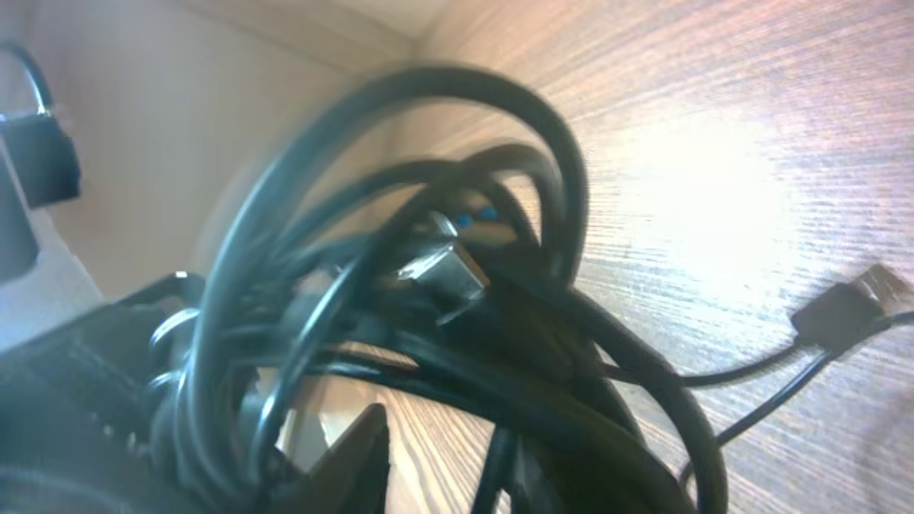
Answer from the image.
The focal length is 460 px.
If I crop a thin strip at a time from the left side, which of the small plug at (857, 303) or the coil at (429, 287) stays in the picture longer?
the small plug
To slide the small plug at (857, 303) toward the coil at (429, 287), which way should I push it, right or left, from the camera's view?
left
